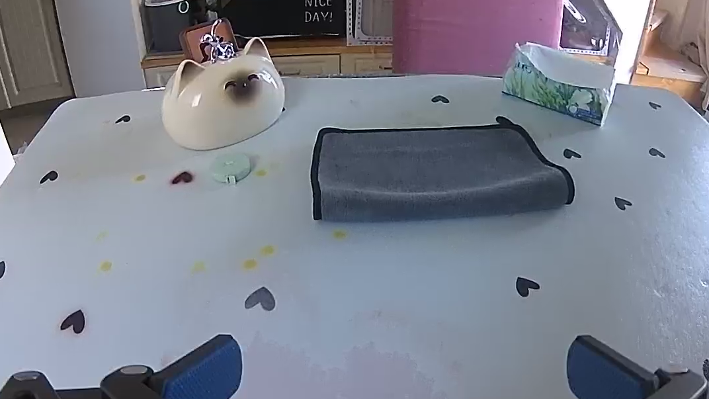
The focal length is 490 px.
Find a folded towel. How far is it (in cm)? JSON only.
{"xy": [436, 174], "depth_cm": 57.9}
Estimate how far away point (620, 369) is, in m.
0.110
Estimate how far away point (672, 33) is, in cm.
275.1
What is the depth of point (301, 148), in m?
0.629
